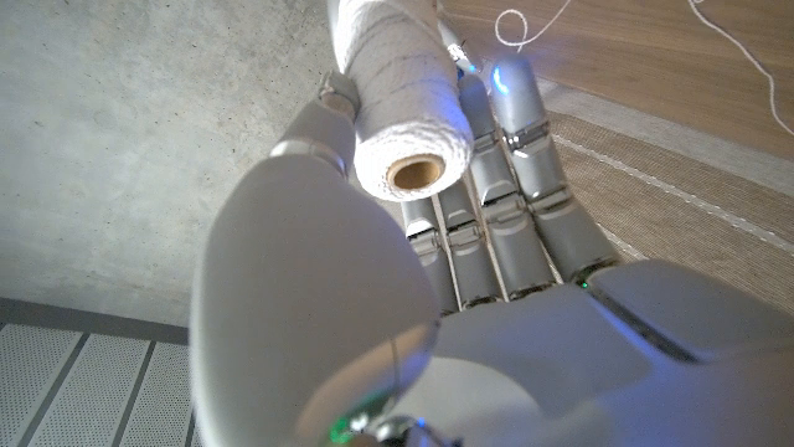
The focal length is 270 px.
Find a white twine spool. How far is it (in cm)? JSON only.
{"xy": [392, 57], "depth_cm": 11.2}
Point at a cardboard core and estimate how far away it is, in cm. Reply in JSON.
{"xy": [414, 173], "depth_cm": 12.3}
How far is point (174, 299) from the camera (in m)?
1.069
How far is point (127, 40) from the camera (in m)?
0.676
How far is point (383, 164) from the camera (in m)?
0.113
